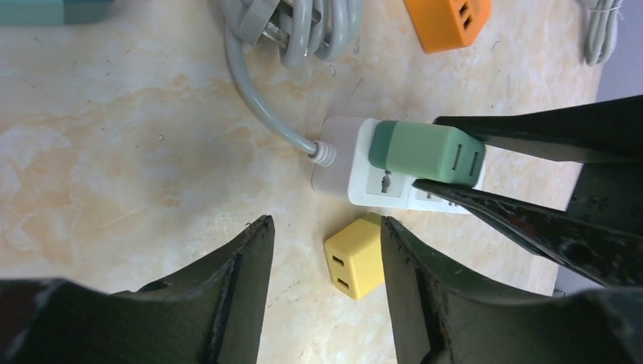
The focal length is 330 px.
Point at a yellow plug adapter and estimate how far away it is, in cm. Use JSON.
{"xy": [353, 246], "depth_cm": 19.7}
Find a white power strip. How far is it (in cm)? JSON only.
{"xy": [356, 182], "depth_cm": 17.8}
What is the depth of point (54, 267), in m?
0.124
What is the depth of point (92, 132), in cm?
12.4
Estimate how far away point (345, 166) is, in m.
0.178
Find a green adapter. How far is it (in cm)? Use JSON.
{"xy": [425, 151], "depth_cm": 15.2}
